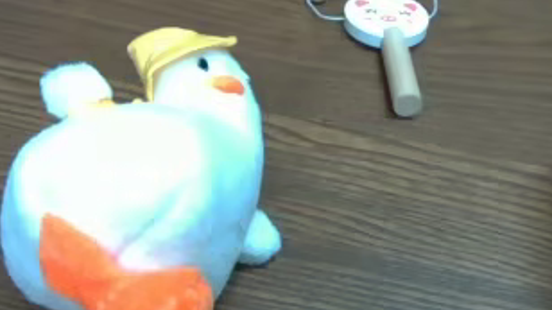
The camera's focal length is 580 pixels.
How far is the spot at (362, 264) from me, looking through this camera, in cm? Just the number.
24.1
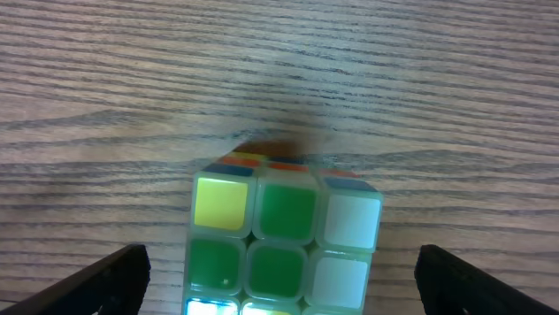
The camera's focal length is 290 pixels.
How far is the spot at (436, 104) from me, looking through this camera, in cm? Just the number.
13.4
